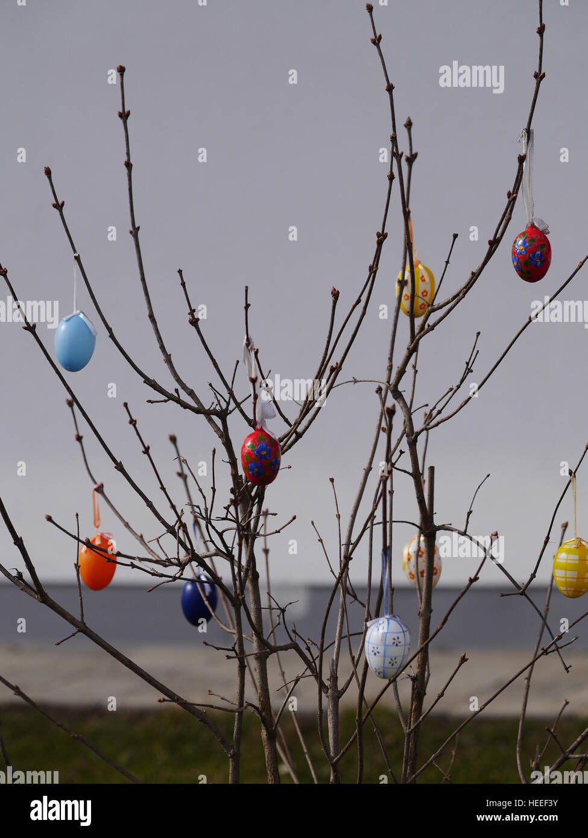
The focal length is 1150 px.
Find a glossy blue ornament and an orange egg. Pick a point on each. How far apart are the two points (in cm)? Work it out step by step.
Glossy blue ornament: at (75, 341), depth ≈ 123.3 cm
Orange egg: at (98, 562), depth ≈ 135.2 cm
Gap in the image plane ≈ 25.1 cm
Depth gap = 135.2 − 123.3 = 11.9 cm
Distance = √(gap in the image plane² + depth gap²) = √(25.1² + 11.9²) = 27.8 cm
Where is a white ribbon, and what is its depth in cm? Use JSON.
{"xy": [529, 182], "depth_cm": 113.5}
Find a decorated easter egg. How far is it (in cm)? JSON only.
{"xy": [386, 645], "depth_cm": 103.2}
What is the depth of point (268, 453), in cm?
96.6
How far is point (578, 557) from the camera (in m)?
1.202
